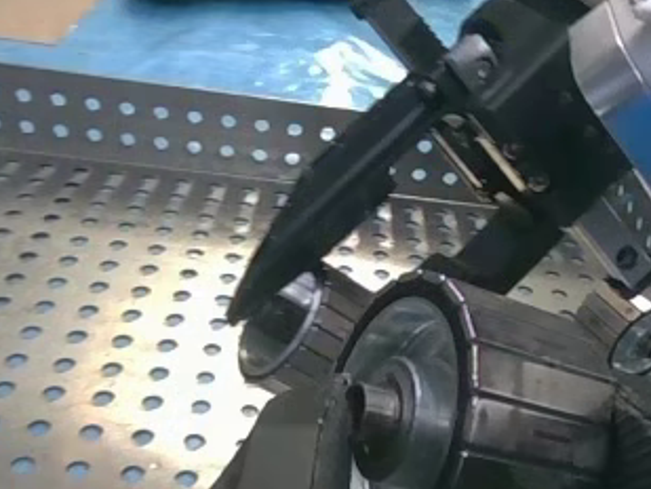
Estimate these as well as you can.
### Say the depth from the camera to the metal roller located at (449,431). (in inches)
3.6 inches

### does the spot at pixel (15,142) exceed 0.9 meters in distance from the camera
no

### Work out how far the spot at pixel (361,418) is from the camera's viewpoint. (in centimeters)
10.1 centimeters

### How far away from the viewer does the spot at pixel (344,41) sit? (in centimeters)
56.9 centimeters

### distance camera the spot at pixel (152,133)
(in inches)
14.7 inches

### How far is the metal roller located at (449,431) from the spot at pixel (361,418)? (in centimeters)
1.3 centimeters

